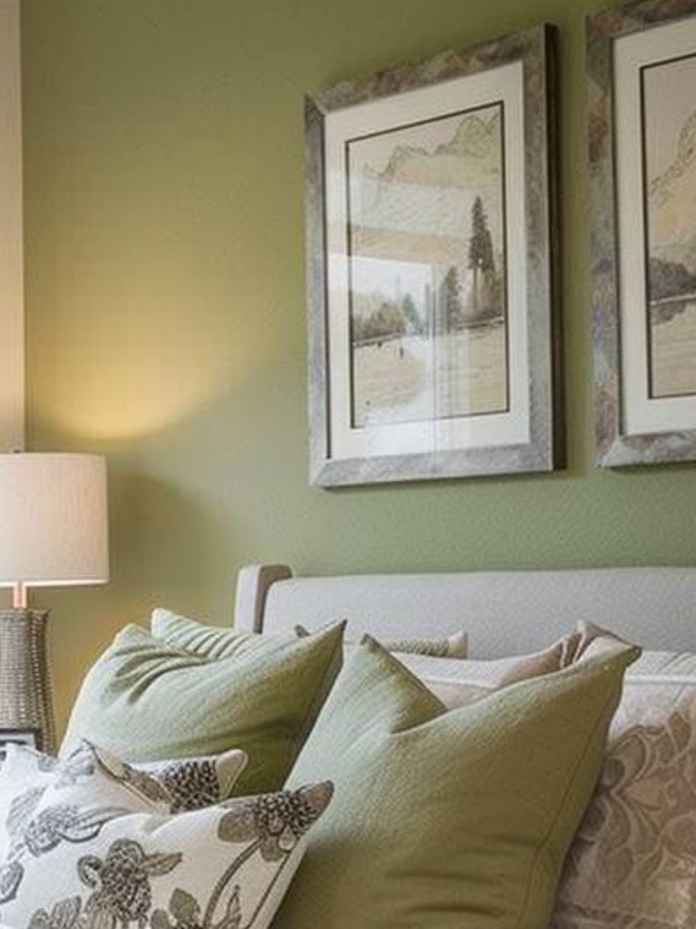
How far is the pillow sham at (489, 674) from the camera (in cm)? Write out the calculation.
Edges: (395, 653), (560, 646)
Physical size ≈ 25.5 cm
Size in the image = √((560 - 395)² + (653 - 646)²) = 165 px
Focal length ≈ 2200 px
Depth = focal length · physical size / size in the image = 2200 · 25.5 / 165 = 340.0 cm
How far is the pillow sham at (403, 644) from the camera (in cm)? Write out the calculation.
Edges: (343, 636), (467, 647)
Physical size ≈ 21.2 cm
Size in the image = √((467 - 343)² + (647 - 636)²) = 124 px
Depth = focal length · physical size / size in the image = 2200 · 21.2 / 124 = 376.1 cm
